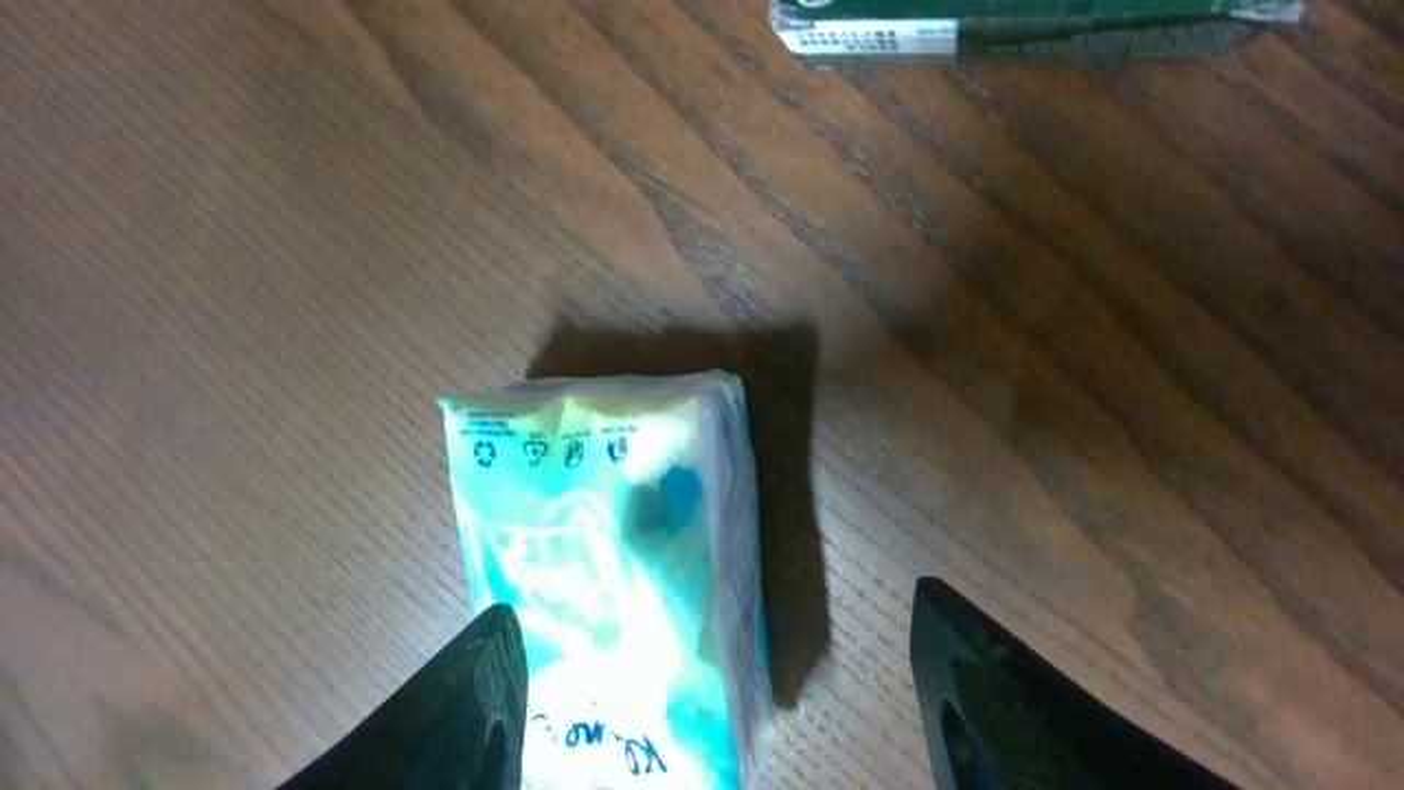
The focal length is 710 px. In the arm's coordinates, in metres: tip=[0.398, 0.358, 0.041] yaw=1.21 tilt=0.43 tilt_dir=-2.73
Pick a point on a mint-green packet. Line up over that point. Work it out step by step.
Mint-green packet: pixel (602, 468)
Spot straight below the gripper: (737, 587)
Gap right in the picture ≈ -0.020 m
Gap up in the picture ≈ 0.020 m
Picture right, in the arm's axes = (cos(yaw), sin(yaw)) = (cos(1.21), sin(1.21)) = (0.353, 0.936)
Picture up, in the arm's axes = (-sin(yaw), cos(yaw)) = (-0.936, 0.353)
Move = gap right · picture right + gap up · picture up = -0.020 · (0.353, 0.936) + 0.020 · (-0.936, 0.353) = (-0.026, -0.012) m
New position = tip + move = (0.398, 0.358) + (-0.026, -0.012) = (0.372, 0.346) m
Length of the move = √((-0.026)² + (-0.012)²) = 0.029 m
Lined up to begin with (within 0.02 m)? 0.029 ≥ 0.02, so no
